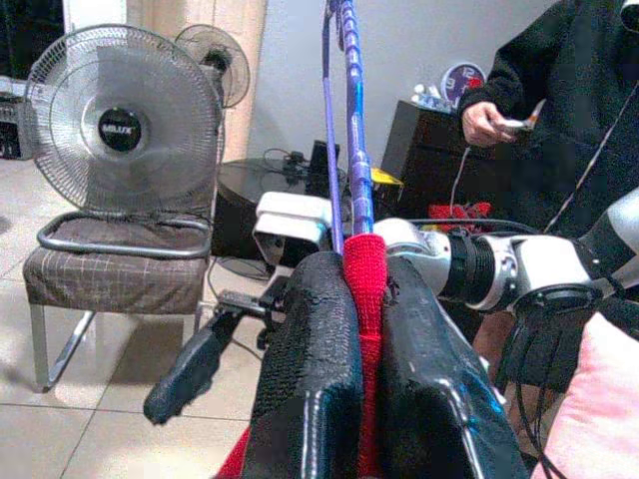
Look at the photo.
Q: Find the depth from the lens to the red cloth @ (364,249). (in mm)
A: 77 mm
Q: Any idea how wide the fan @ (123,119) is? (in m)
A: 0.455 m
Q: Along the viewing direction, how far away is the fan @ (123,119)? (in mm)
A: 931 mm
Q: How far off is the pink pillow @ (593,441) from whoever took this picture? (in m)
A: 0.593 m
